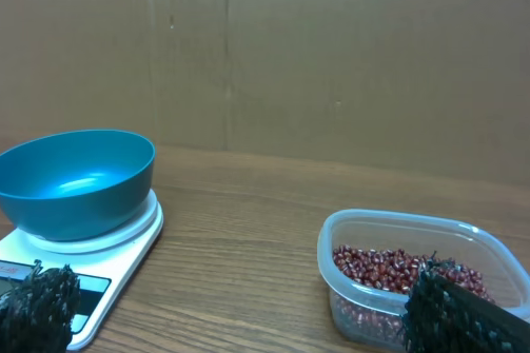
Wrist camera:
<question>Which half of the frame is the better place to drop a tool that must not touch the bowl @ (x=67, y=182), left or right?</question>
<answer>right</answer>
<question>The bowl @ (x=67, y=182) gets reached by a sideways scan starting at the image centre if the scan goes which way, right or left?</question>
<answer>left</answer>
